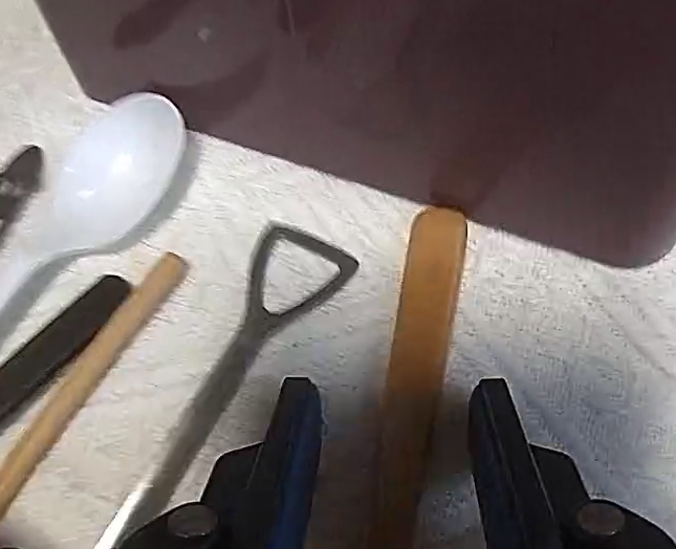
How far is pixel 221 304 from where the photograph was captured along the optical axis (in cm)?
14.5

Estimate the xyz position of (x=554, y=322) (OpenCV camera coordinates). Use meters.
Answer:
(0.047, 0.011, 0.135)

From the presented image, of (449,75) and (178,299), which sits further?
(178,299)

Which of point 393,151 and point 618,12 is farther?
point 393,151

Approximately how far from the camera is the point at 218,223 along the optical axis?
0.155m

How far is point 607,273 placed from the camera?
0.139 metres

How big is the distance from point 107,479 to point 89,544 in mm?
15

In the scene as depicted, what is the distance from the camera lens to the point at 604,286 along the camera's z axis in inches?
5.42

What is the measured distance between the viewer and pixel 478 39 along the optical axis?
10.0 centimetres

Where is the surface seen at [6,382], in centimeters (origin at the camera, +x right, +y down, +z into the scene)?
(-7.7, 2.6, 13.4)

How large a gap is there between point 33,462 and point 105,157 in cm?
8.2

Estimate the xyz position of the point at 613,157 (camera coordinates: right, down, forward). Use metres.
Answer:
(0.051, -0.021, 0.109)

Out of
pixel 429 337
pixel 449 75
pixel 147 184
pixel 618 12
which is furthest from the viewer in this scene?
pixel 147 184

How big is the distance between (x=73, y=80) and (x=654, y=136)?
16.6cm

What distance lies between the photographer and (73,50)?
163mm

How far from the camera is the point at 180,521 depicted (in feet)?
0.263

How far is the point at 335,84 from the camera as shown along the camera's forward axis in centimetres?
12.7

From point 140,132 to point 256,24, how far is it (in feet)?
0.187

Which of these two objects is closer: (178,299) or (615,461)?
(615,461)

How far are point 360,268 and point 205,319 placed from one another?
37 mm

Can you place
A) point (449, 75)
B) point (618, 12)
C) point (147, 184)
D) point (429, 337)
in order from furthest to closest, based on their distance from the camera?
point (147, 184)
point (429, 337)
point (449, 75)
point (618, 12)

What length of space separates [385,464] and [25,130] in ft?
0.465

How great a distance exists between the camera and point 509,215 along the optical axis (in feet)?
0.457
